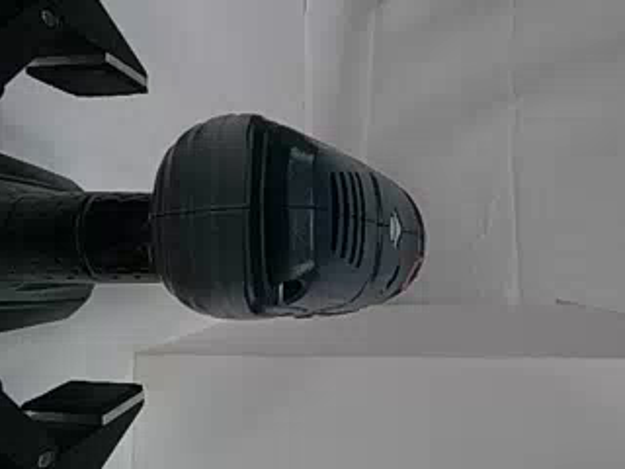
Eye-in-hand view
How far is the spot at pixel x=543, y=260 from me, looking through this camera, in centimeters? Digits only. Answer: 77.2
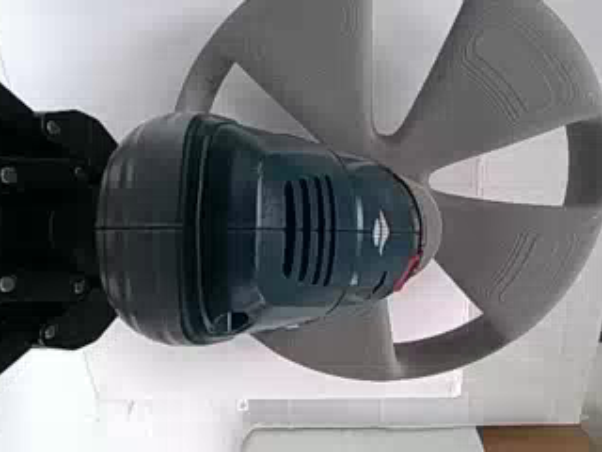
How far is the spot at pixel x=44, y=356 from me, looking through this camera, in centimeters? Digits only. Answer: 37.9
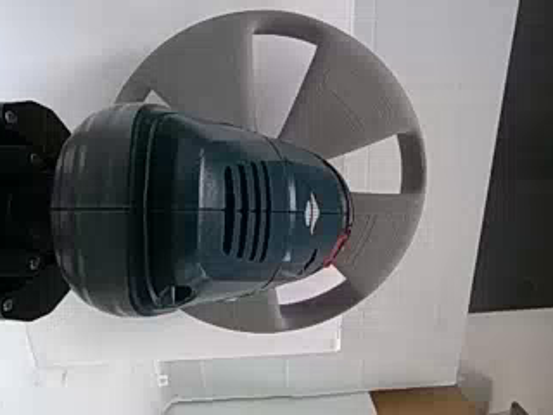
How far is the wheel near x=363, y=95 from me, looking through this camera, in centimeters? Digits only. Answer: 29.7
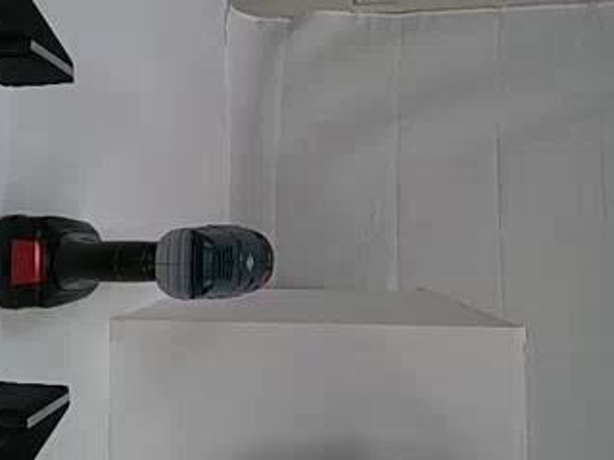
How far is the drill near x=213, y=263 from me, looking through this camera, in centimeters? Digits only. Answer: 23.2
